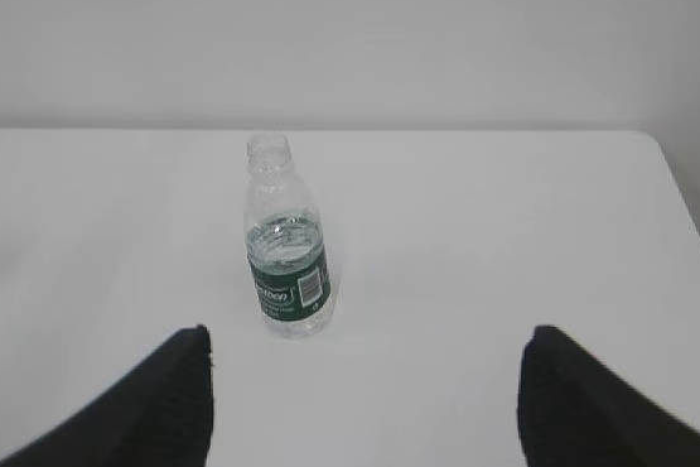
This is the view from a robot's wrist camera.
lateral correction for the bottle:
Left
